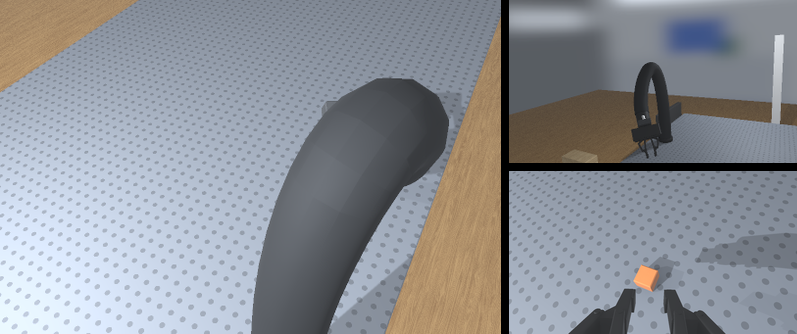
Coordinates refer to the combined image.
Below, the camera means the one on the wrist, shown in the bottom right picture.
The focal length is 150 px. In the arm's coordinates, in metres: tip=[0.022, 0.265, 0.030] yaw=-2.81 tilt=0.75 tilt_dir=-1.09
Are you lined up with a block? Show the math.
Block: pixel (646, 278)
Spot straight below the gripper: (657, 308)
Gap right in the image: about -0.013 m
Gap up in the image: about 0.036 m
Image right, in the arm's axes = (cos(yaw), sin(yaw)) = (cos(-2.81), sin(-2.81)) = (-0.946, -0.326)
Image up, in the arm's axes = (-sin(yaw), cos(yaw)) = (0.326, -0.946)
Move = gap right * image right + gap up * image up = -0.013 * (-0.946, -0.326) + 0.036 * (0.326, -0.946) = (0.024, -0.030) m
Goal = tip + move = (0.022, 0.265) + (0.024, -0.030) = (0.046, 0.235) m
Distance to move = sqrt(0.024^2 + (-0.030)^2) = 0.038 m
Lined up (within 0.02 m)? 0.038 >= 0.02, so no
